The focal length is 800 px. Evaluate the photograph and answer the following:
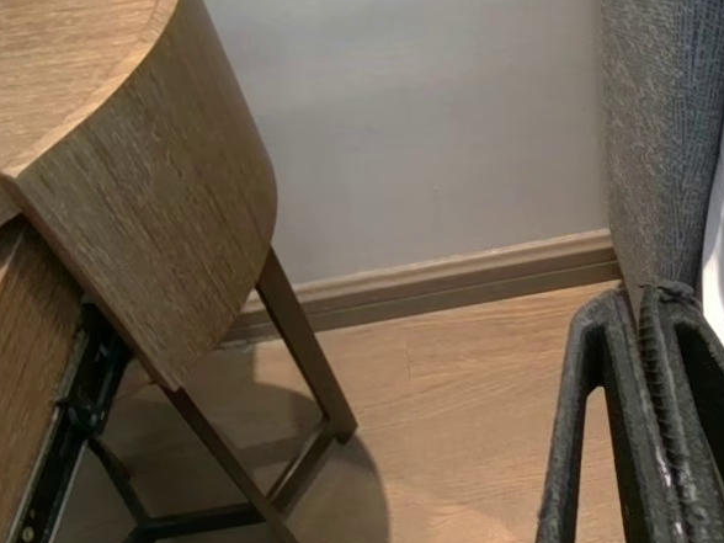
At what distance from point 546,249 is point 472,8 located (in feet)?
1.334

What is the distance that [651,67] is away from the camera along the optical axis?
46.0cm

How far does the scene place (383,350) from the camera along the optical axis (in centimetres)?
109.6

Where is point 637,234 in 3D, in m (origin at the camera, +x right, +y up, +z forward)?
(0.240, 0.033, 0.662)

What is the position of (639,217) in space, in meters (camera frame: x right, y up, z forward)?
(0.230, 0.045, 0.629)

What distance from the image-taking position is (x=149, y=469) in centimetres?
103.7

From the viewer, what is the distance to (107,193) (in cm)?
38.3

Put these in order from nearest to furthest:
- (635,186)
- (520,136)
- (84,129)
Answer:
1. (84,129)
2. (635,186)
3. (520,136)

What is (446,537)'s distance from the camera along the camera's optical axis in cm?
86.9

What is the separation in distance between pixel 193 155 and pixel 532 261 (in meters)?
0.702

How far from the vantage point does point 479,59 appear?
770 millimetres

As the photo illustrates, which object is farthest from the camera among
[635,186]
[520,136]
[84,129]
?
[520,136]

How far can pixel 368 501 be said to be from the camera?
0.932m

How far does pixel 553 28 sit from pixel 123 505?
74.4 cm

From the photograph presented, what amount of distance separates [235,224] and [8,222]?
0.406 feet

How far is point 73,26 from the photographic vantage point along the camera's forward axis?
0.433 m

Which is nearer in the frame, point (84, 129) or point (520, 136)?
point (84, 129)

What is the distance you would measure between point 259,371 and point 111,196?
0.770 meters

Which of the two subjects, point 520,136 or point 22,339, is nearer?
point 22,339

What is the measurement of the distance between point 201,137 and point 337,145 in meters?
0.453

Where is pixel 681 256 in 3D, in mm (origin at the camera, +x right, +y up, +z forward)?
(233, 11, 547)

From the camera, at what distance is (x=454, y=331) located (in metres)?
1.089

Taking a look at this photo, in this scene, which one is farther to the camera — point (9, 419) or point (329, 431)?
point (329, 431)
